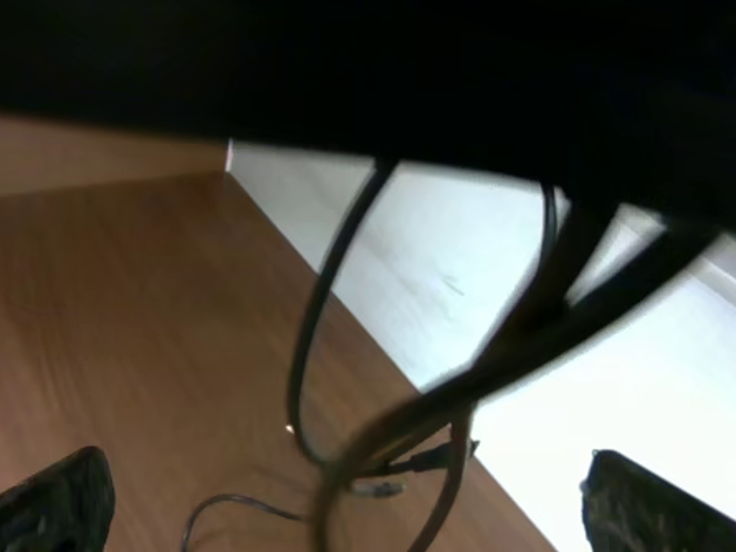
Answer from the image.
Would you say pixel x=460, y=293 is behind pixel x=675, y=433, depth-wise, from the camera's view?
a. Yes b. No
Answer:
a.
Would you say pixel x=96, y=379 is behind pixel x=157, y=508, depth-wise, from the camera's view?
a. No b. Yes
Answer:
b.
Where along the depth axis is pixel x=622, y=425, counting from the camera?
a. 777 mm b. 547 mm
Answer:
b.
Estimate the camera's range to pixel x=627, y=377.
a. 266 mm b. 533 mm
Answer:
b.
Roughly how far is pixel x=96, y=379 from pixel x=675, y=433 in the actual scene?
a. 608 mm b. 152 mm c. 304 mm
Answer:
a.
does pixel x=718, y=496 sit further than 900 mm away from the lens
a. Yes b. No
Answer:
b.
